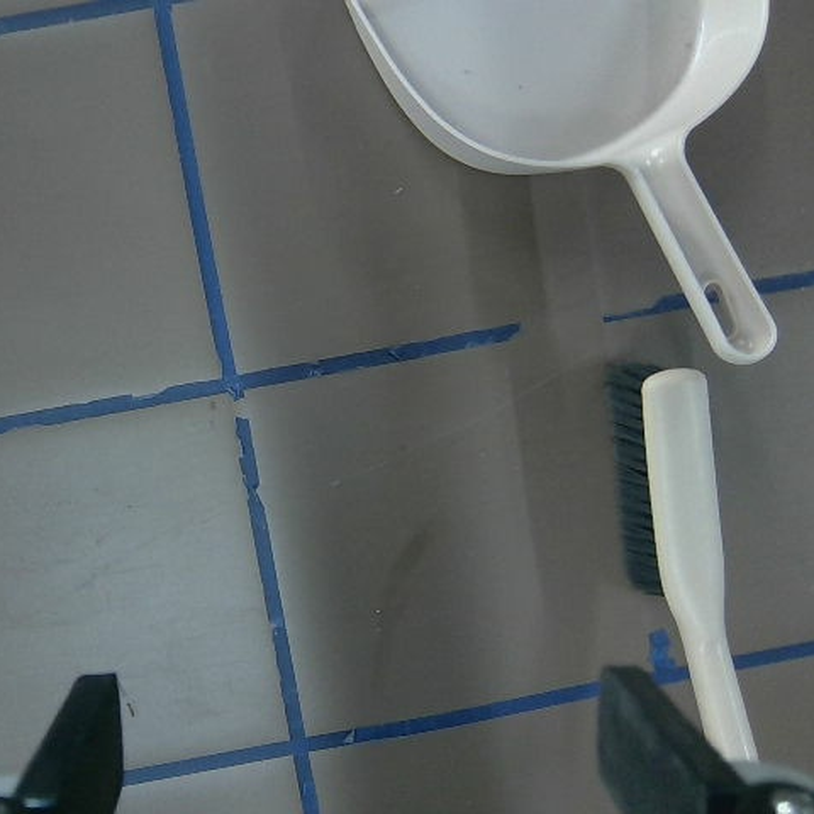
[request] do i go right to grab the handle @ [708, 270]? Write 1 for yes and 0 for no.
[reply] 1
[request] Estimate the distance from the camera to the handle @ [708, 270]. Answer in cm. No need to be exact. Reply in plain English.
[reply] It's 42 cm away.
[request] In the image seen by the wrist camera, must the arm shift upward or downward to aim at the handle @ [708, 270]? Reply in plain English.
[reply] Direction: up.
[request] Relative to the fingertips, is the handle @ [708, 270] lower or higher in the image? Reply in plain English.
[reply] The handle @ [708, 270] is higher in the image.
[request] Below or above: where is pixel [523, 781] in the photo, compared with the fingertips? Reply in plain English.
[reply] Pixel [523, 781] appears below the fingertips in the photo.
